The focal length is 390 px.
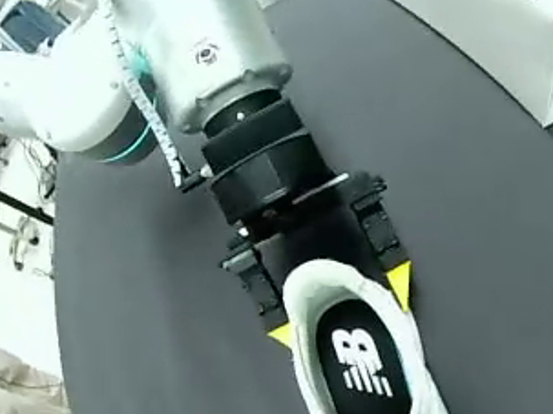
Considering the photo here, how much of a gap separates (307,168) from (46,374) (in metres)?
1.662

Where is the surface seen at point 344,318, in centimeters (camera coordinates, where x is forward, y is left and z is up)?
(27.4, -5.0, -8.3)

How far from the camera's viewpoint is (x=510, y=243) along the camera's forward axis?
280mm

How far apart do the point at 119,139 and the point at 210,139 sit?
0.114 metres

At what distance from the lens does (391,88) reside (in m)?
0.414

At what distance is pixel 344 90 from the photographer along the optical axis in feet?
1.452

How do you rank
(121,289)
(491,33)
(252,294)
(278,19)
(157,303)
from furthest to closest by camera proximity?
(278,19), (121,289), (157,303), (491,33), (252,294)

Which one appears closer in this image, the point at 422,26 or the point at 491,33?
the point at 491,33

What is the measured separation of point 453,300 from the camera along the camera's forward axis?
282 mm

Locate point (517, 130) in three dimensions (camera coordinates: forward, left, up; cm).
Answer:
(32.3, -23.0, 8.9)

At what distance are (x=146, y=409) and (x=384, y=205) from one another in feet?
1.099

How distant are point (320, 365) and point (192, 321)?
0.580 feet

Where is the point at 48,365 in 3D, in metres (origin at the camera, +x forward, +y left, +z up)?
(1.686, 1.288, -0.731)

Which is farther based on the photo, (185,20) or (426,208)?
(426,208)

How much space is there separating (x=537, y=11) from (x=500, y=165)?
153 millimetres

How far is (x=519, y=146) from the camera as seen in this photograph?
315 mm

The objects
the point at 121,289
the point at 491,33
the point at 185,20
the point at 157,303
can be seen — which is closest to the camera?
the point at 185,20

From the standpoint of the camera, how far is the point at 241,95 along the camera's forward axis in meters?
0.256

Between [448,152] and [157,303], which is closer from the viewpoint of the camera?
[448,152]

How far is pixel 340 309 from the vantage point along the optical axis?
27.7cm

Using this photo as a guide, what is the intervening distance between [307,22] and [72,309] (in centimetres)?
54.6

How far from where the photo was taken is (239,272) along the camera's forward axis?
289mm

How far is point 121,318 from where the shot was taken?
17.52 inches
